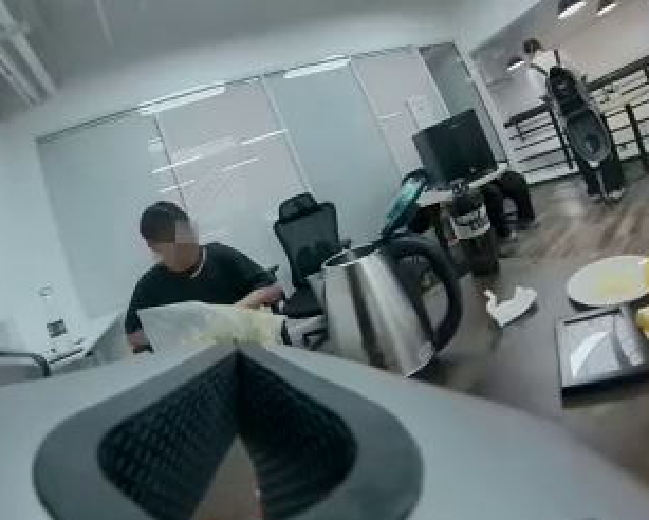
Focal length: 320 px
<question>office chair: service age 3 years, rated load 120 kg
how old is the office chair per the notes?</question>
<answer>3 years</answer>
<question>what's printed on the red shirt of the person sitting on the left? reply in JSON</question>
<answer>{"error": "the seated person's shirt is black, not red"}</answer>
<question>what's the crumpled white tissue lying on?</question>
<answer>The crumpled white tissue is lying on the dark tabletop.</answer>
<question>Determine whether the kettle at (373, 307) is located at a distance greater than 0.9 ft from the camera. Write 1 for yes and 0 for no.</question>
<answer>1</answer>
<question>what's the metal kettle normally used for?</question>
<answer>It's normally used for boiling water.</answer>
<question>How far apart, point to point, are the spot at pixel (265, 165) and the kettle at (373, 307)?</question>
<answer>8.2 ft.</answer>
